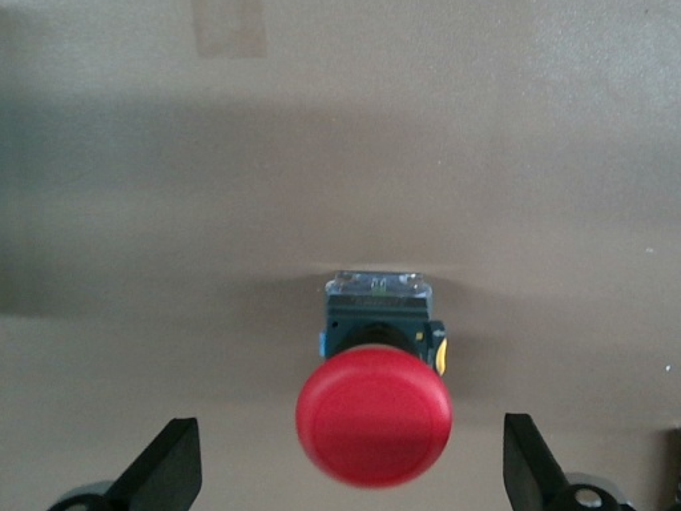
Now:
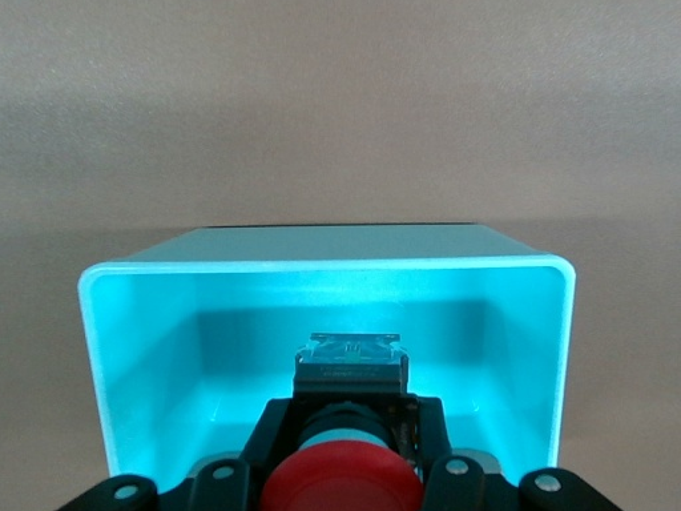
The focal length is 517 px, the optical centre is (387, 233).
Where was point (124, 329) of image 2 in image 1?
out of view
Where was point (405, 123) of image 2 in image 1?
out of view
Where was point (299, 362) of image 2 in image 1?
moved
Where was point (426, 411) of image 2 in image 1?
on the gripper
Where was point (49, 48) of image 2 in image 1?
out of view
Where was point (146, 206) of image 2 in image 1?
out of view
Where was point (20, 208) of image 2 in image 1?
out of view
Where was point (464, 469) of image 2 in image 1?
on the gripper
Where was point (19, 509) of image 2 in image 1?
out of view
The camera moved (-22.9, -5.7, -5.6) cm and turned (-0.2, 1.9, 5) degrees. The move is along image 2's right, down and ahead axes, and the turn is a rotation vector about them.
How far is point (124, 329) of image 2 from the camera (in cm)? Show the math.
Same point in image 1: out of view, so can't triangulate
Estimated depth ≈ 16.3 cm
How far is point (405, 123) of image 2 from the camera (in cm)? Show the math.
Same point in image 1: out of view, so can't triangulate
Estimated depth ≈ 20.9 cm
